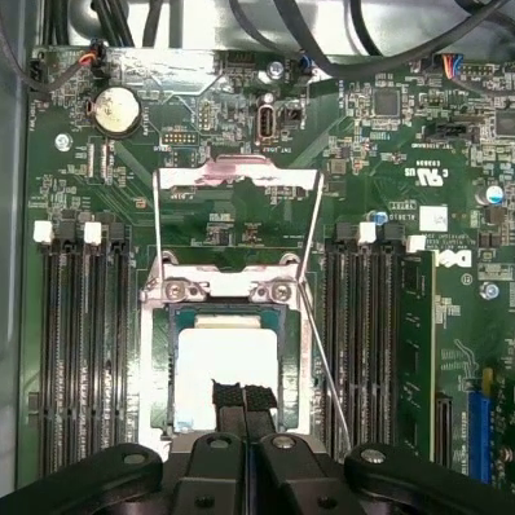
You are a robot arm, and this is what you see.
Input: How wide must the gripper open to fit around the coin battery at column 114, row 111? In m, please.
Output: 0.023 metres
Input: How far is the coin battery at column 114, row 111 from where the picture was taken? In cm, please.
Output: 22.7 centimetres
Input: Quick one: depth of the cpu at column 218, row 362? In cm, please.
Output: 22.1 centimetres
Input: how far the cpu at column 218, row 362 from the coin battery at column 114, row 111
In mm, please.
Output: 119 millimetres
